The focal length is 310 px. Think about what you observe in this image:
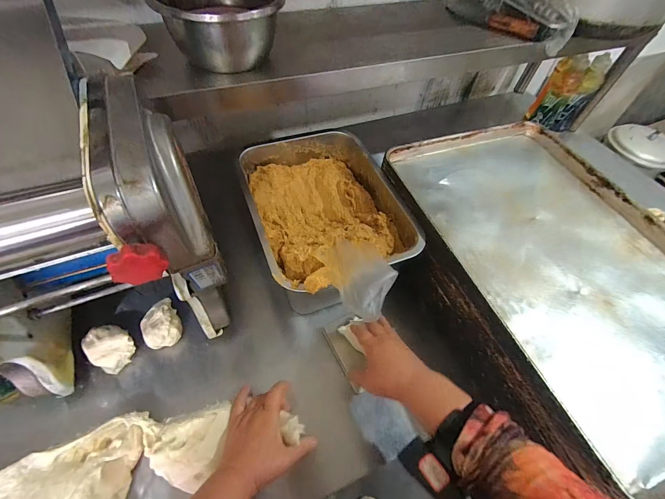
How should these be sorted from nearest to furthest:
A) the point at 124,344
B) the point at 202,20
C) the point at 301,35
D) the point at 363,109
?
the point at 202,20 → the point at 124,344 → the point at 301,35 → the point at 363,109

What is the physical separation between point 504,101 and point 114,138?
126.6 cm

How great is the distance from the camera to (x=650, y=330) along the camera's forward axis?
46.1 centimetres

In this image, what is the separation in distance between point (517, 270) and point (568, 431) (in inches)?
9.03

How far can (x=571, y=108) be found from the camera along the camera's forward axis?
88.8 centimetres

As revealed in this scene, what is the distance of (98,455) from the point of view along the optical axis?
39.9 centimetres

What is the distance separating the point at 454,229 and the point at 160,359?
1.778ft

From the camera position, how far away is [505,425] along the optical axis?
0.305 meters

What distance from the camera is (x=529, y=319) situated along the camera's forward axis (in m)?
0.451

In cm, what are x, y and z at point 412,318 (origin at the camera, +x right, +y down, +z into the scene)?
(15.6, 13.4, 59.9)

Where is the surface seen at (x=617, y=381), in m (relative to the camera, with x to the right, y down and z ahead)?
(0.373, 0.173, 0.404)

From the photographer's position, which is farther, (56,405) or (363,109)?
(363,109)

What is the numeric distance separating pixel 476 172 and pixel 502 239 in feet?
0.532

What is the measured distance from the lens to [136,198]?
264 millimetres

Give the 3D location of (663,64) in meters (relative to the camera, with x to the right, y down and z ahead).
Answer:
(1.537, -0.859, 1.430)

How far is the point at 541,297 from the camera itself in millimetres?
470

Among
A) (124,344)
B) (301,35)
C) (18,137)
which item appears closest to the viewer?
(18,137)

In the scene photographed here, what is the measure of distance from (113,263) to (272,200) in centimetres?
36.4

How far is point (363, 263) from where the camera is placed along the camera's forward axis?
45.1 centimetres

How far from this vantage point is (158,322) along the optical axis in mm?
507

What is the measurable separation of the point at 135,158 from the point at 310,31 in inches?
18.49

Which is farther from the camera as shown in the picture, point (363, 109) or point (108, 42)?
point (363, 109)
